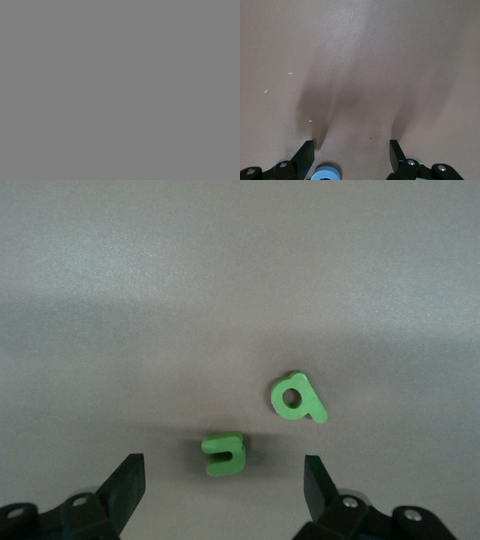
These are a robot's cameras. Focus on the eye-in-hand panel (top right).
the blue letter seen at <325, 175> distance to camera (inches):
5.9
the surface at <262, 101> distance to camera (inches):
5.9
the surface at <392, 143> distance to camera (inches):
5.4
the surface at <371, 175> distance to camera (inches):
6.4
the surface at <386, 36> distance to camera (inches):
5.8
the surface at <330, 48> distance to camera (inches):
5.8
